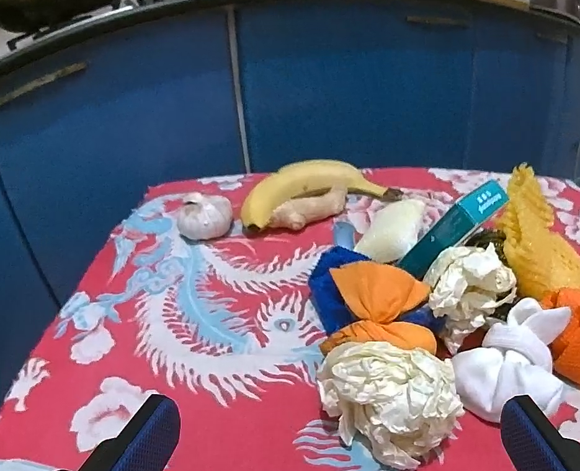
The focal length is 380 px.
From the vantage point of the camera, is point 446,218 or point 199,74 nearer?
point 446,218

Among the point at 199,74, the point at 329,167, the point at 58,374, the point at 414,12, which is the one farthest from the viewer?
the point at 414,12

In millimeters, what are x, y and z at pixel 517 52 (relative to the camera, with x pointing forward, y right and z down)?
(683, 486, -435)

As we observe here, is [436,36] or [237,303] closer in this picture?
[237,303]

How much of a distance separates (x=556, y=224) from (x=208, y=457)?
380mm

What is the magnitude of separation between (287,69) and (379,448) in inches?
21.18

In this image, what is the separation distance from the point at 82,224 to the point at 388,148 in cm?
54.8

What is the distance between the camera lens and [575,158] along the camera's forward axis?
967 millimetres

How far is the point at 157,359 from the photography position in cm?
24.0

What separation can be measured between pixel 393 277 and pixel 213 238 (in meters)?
0.206

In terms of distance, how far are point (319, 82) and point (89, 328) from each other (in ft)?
1.600

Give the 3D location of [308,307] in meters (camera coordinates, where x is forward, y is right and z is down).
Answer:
(0.267, 0.013, 0.051)

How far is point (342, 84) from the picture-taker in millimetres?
597

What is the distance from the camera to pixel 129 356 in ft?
0.804

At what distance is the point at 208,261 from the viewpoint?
332mm

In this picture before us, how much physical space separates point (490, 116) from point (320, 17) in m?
0.462

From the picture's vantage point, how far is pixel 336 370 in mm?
170

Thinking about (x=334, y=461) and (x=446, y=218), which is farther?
(x=446, y=218)

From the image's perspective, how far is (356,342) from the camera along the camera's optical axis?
195 mm

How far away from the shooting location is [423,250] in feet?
0.789

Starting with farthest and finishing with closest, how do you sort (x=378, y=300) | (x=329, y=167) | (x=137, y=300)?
(x=329, y=167) → (x=137, y=300) → (x=378, y=300)

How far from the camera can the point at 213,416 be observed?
198mm

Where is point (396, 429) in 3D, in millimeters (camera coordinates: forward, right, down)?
(142, 43, 82)
